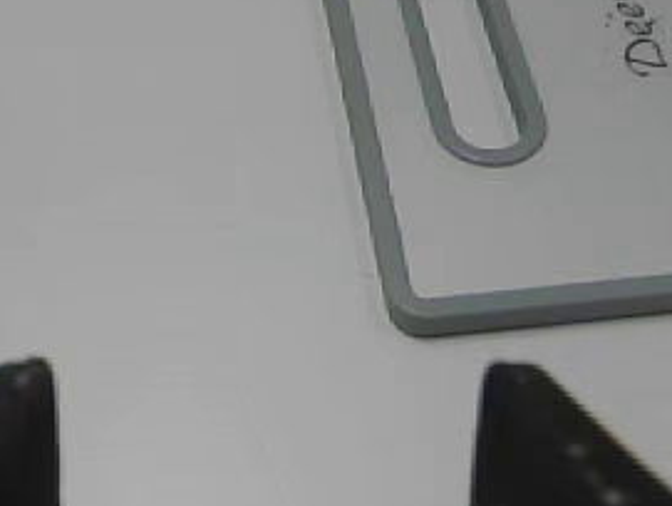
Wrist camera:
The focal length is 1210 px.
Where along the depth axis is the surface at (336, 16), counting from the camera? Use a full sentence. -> The surface at (336, 16) appears at a camera distance of 45.5 cm.
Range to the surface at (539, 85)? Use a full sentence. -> From where the picture was taken, the surface at (539, 85) is about 43.7 cm away.
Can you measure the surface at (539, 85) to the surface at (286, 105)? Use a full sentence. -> The actual distance between the surface at (539, 85) and the surface at (286, 105) is close to 9.0 cm.
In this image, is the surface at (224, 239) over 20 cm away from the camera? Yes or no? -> yes
